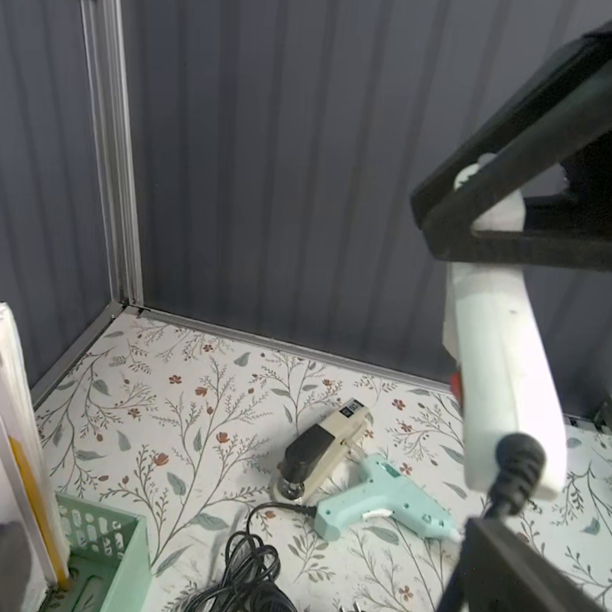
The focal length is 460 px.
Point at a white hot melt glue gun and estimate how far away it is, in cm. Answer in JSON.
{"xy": [505, 372], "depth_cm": 13.1}
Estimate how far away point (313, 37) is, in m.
0.526
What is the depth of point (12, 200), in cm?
49.1
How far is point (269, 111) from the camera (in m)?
0.581
